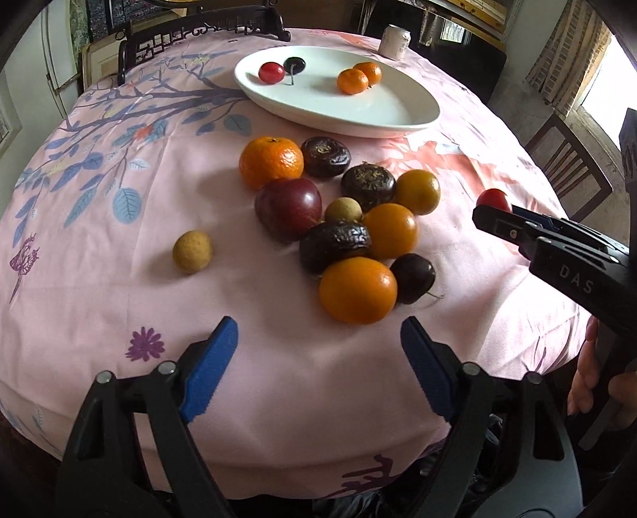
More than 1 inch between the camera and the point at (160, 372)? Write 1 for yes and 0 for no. 1
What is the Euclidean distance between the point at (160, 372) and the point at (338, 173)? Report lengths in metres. 0.170 metres
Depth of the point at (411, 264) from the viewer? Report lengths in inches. Estimated at 5.2 inches.
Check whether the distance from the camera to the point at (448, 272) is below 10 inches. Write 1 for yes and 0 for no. 1
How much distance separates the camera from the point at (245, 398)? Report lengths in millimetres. It's 101 millimetres away.
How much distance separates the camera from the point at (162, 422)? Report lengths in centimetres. Somewhere near 4.5 centimetres.
